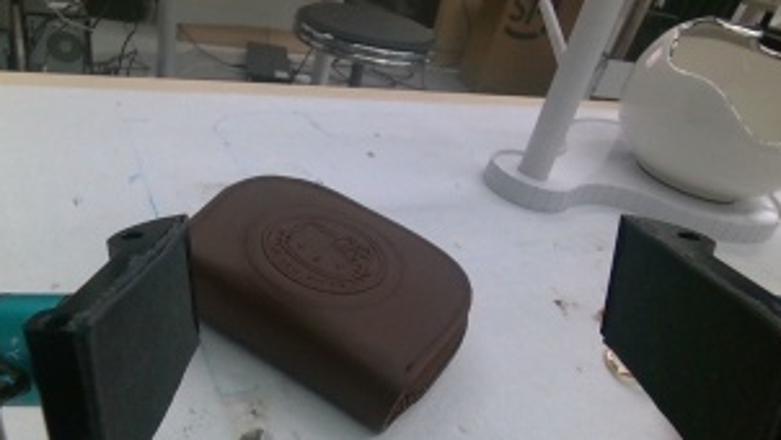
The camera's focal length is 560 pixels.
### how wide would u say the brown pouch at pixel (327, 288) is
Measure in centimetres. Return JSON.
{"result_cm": 10.6}

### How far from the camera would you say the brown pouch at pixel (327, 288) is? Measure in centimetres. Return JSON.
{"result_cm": 19.7}

